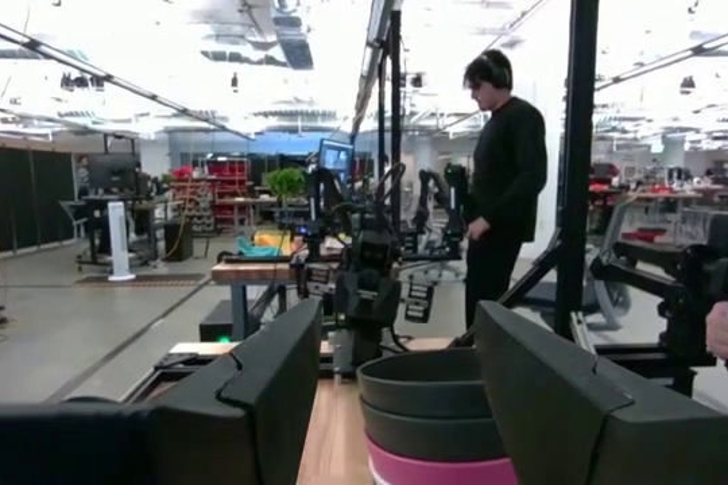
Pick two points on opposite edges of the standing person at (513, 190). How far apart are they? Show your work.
True span ≈ 29.9 cm
Edges: (471, 190), (541, 190)
Span in the image = 541 − 471 = 70 px
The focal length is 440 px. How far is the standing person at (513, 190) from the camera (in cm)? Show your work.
Depth = focal length × true span ÷ span in the image = 440 × 29.9 ÷ 70 = 187.9 cm
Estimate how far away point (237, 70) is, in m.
5.144
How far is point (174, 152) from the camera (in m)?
5.558
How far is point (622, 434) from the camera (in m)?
0.056
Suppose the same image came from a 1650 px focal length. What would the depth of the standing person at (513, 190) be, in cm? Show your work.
Depth = focal length × true span ÷ span in the image = 1650 × 29.9 ÷ 70 = 704.8 cm
